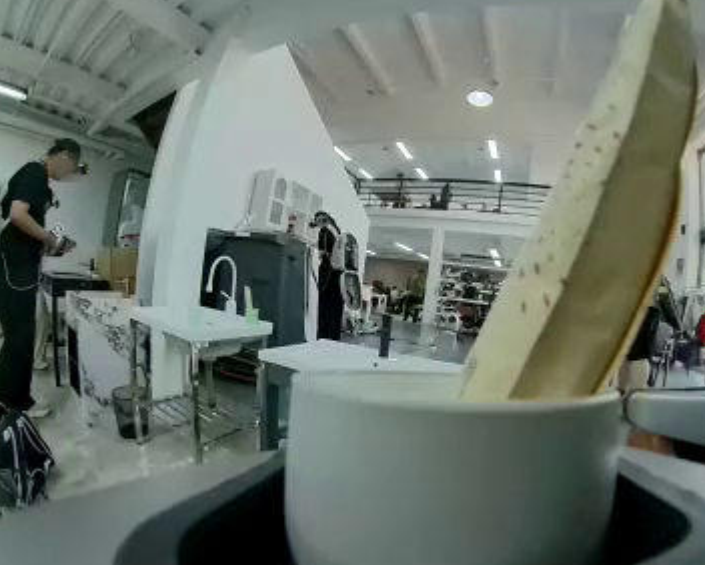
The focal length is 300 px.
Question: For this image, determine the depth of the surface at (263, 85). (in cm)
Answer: 325.2 centimeters

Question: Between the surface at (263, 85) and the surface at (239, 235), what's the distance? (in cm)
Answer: 222.2 centimeters

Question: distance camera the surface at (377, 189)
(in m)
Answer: 7.339 meters

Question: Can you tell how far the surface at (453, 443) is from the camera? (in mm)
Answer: 48 millimeters

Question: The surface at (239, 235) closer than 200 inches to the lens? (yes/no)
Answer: Yes

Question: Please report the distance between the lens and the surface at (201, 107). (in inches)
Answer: 75.2 inches

